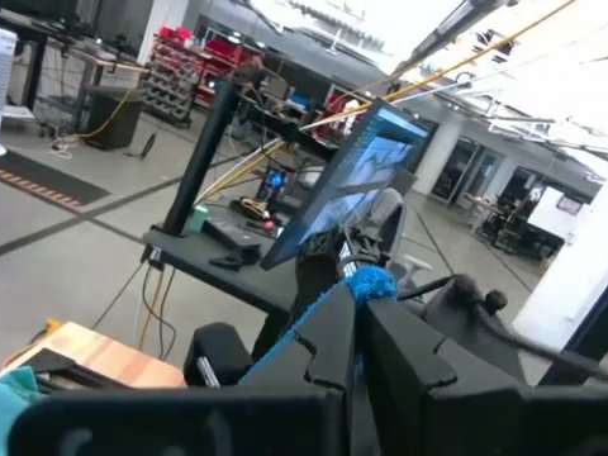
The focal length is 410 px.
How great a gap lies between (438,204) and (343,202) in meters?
4.639

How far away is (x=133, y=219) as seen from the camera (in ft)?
11.049

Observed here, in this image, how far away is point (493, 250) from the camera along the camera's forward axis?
5116mm

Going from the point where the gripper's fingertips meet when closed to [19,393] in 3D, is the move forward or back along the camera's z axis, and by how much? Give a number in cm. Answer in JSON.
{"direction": "forward", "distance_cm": 50.3}

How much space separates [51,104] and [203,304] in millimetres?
3356

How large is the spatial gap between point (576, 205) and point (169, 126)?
217.78 inches

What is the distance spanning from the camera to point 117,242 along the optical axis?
9.637 ft

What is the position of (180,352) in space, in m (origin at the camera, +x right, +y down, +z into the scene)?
(-0.629, 0.638, 2.108)

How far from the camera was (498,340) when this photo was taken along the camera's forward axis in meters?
0.247

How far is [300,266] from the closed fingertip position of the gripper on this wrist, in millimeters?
455

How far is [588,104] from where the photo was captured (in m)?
4.285

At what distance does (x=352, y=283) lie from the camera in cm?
10.3

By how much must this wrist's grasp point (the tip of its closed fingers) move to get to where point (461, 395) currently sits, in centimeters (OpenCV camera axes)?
(0.6, 0.1, -5.8)

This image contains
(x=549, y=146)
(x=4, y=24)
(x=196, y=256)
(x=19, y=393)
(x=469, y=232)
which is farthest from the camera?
(x=469, y=232)

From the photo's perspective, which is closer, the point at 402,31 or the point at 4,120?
the point at 4,120

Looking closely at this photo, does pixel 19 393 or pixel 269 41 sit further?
pixel 269 41

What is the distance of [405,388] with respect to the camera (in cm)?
6.4

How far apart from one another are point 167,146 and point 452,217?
12.868 feet

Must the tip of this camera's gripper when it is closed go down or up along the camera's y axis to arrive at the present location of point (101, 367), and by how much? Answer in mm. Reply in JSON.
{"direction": "down", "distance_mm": 233}

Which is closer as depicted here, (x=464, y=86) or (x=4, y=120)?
(x=4, y=120)

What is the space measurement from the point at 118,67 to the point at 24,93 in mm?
1038

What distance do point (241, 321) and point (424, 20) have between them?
403.3 centimetres

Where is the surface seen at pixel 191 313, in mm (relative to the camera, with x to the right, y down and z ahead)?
(-662, 506, 2447)

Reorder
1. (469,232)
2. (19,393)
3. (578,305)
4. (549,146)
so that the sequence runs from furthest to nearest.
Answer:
(469,232), (549,146), (578,305), (19,393)

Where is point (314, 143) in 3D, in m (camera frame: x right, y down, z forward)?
(0.029, -0.221, 1.077)

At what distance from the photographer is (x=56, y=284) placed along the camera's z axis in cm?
227.0

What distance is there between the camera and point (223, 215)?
120.6 centimetres
